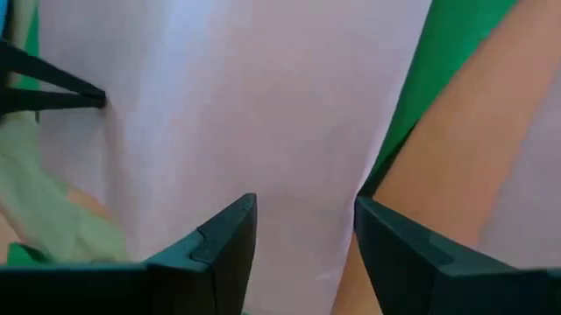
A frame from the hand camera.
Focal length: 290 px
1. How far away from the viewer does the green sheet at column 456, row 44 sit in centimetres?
10cm.
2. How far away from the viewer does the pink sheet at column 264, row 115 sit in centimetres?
13cm.
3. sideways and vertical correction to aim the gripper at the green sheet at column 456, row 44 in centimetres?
5cm right and 6cm up.
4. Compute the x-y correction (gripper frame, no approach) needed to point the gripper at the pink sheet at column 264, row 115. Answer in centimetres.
2cm left and 3cm up.
